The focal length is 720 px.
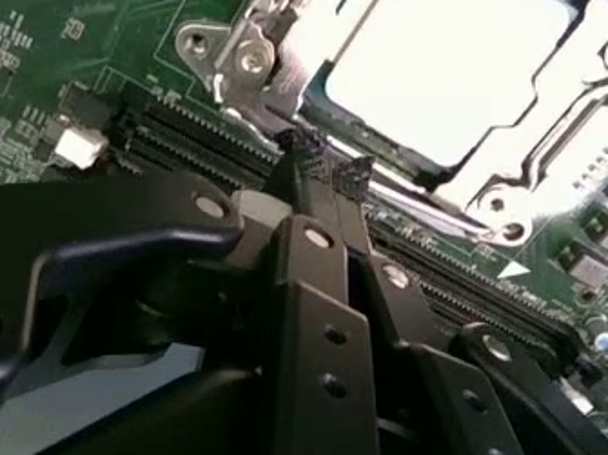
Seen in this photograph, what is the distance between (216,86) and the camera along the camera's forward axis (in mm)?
163

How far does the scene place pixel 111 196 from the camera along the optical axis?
0.333ft

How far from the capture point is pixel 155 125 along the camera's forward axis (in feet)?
0.554

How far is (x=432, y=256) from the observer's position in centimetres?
19.2

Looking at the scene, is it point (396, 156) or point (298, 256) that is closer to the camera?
point (298, 256)

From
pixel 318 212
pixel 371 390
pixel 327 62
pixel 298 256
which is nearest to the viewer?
pixel 371 390

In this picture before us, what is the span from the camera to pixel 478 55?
160 mm

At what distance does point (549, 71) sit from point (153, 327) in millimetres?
108

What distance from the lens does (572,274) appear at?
0.625 feet

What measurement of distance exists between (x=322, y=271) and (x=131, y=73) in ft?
0.271

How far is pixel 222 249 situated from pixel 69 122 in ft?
0.216

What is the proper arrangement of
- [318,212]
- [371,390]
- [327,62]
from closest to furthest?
[371,390]
[318,212]
[327,62]

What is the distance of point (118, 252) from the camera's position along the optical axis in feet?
0.310

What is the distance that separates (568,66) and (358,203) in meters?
0.059

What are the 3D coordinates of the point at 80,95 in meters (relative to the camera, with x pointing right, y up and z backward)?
(-0.048, 0.029, -0.153)

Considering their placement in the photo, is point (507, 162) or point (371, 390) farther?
point (507, 162)

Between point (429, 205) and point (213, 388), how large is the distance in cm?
11.0

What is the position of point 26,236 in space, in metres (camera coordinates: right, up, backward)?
(-0.034, -0.001, -0.085)

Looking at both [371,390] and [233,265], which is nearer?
[371,390]

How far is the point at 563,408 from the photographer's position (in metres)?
0.111

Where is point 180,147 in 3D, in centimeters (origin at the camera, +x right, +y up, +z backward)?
(-3.0, 1.9, -17.3)

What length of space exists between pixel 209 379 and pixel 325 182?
71 millimetres

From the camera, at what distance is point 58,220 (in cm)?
9.1
